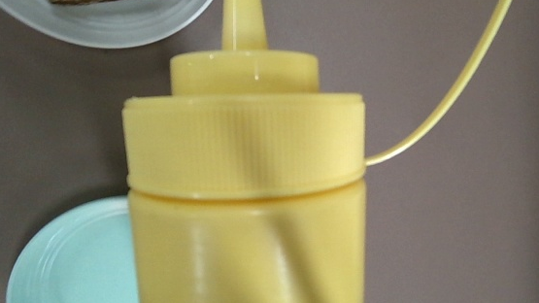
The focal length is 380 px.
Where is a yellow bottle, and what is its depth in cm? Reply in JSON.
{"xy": [247, 159], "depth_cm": 6.8}
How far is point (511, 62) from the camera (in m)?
0.399
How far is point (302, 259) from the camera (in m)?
0.074
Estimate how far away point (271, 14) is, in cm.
32.8
